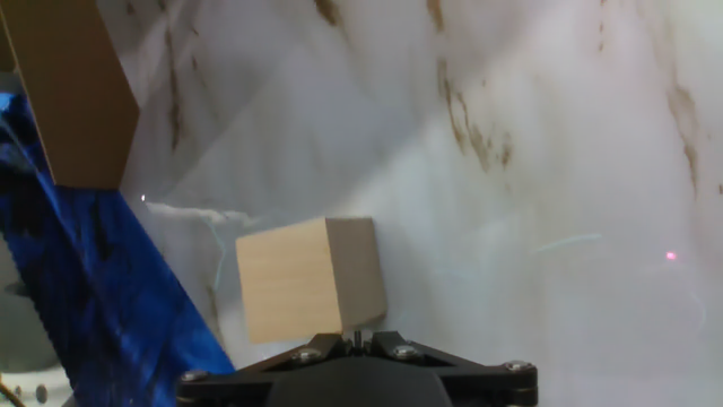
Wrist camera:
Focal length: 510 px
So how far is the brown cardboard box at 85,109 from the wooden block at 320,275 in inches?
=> 9.3 inches.
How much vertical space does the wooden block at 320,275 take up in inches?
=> 2.4 inches.
